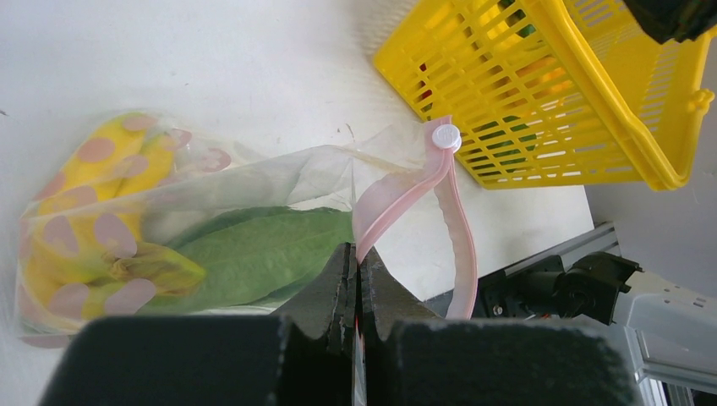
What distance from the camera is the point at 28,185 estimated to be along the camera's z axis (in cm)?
29.2

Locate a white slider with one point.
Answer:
[446, 136]

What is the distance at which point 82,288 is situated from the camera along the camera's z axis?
0.242m

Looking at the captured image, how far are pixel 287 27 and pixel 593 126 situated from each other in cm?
34.5

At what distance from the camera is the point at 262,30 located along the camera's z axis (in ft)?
1.340

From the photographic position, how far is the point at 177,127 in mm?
337

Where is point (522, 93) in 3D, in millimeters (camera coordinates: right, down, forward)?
(160, -114, 366)

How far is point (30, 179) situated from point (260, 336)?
369mm

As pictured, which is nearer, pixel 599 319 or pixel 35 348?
pixel 35 348

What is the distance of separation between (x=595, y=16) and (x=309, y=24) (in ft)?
1.684

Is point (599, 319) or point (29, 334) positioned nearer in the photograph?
point (29, 334)

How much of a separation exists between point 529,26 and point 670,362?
2.278 ft

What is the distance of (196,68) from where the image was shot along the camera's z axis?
368mm

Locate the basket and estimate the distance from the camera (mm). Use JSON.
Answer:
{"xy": [592, 111], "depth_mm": 331}

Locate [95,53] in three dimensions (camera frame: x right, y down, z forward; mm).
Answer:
(-242, -138, 326)

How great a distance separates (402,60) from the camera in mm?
429

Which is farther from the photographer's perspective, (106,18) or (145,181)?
(106,18)

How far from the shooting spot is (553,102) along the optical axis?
0.356 meters

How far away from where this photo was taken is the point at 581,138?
1.225 feet
